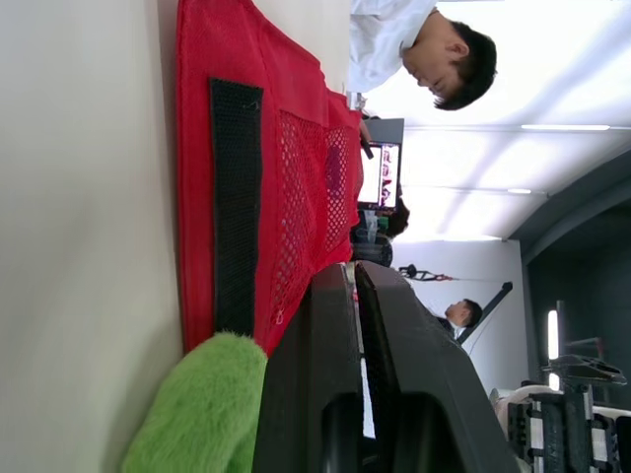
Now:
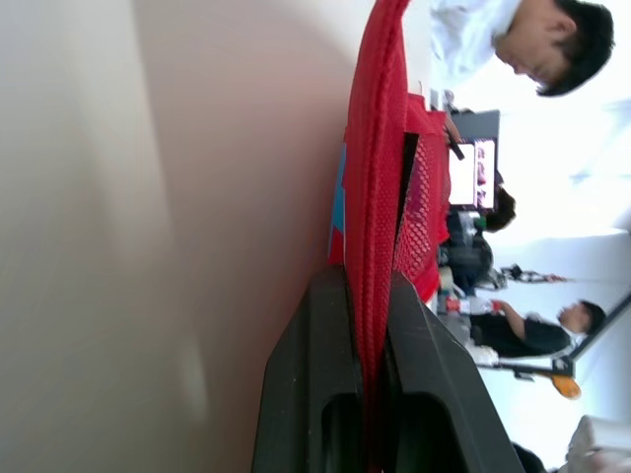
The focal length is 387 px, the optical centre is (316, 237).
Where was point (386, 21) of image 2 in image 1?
moved
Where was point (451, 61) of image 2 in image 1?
[363, 64]
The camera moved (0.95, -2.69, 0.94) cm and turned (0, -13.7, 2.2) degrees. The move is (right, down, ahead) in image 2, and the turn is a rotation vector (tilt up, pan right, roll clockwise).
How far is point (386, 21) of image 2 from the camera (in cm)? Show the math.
Match in image 1: it moved, so can't triangulate
Estimated depth ≈ 6.5 cm
